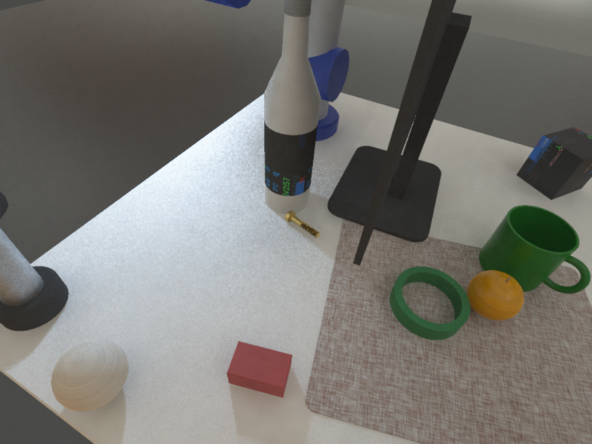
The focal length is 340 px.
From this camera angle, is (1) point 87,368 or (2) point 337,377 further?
(2) point 337,377

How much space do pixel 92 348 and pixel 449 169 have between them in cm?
65.1

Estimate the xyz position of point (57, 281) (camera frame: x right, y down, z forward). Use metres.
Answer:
(-0.290, 0.072, 0.415)

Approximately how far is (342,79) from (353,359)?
1.726ft

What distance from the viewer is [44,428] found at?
100.5cm

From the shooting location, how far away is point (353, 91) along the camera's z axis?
2665 millimetres

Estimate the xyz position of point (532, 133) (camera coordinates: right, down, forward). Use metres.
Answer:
(1.649, -0.617, 2.381)

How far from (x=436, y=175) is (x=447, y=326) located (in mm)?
327

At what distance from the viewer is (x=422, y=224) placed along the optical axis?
21.68 inches

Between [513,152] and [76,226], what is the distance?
168.3 cm

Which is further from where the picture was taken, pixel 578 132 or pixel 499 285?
pixel 578 132

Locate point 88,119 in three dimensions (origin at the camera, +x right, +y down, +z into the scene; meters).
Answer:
(-1.314, -0.649, 2.161)

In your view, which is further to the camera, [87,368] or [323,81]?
[323,81]

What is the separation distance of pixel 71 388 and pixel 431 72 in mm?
529

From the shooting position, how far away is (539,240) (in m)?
0.503

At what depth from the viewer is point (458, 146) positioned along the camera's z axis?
2.425 feet

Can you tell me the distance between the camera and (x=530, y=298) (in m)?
0.477

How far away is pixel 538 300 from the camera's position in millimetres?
476

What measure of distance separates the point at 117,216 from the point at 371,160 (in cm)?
45.9

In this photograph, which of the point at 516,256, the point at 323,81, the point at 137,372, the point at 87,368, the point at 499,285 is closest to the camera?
the point at 87,368

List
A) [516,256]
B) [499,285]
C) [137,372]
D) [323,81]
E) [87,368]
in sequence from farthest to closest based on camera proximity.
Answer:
1. [323,81]
2. [516,256]
3. [499,285]
4. [137,372]
5. [87,368]

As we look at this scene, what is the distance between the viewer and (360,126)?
77.4cm

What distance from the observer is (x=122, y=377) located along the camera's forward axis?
0.340 m
